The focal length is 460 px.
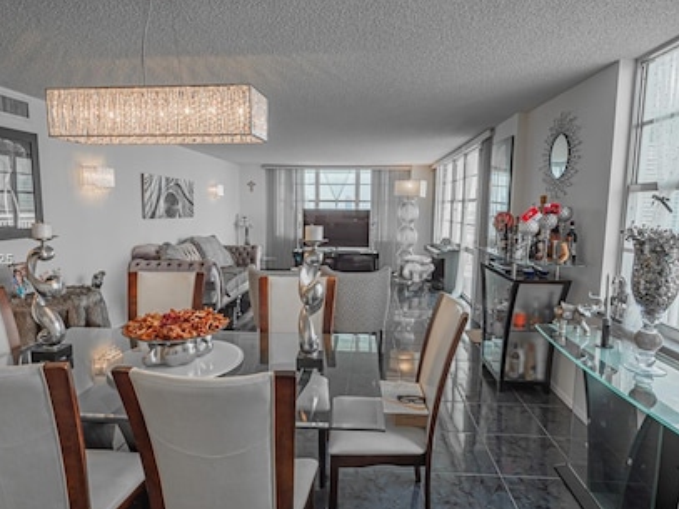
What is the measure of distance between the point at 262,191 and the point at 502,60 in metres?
7.59

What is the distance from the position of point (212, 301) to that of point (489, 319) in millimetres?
3003

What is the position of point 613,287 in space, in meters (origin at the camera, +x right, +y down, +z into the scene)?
(1.66, 0.20, 2.82)

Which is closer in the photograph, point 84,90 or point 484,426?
point 84,90

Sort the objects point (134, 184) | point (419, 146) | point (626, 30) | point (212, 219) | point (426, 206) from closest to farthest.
point (626, 30), point (134, 184), point (419, 146), point (212, 219), point (426, 206)

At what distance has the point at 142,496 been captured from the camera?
5.94 ft

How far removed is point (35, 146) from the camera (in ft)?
12.8

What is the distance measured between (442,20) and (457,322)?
4.80 feet

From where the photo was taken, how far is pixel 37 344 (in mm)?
2267

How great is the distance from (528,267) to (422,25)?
2141 mm

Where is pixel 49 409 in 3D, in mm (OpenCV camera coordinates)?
(-827, 442, 1294)

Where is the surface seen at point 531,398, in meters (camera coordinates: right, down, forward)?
(1.50, 1.12, 3.60)

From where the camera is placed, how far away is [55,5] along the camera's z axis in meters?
2.12

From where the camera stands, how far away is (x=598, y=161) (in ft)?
10.3

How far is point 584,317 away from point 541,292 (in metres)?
0.72

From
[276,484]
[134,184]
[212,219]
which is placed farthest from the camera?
[212,219]

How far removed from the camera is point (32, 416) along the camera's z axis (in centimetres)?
130

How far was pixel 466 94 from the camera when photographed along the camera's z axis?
3754 mm

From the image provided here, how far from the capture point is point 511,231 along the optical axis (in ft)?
13.3

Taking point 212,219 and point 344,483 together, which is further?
point 212,219

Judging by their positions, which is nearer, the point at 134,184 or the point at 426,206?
the point at 134,184

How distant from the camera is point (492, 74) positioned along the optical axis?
317 cm

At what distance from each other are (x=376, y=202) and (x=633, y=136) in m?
7.17
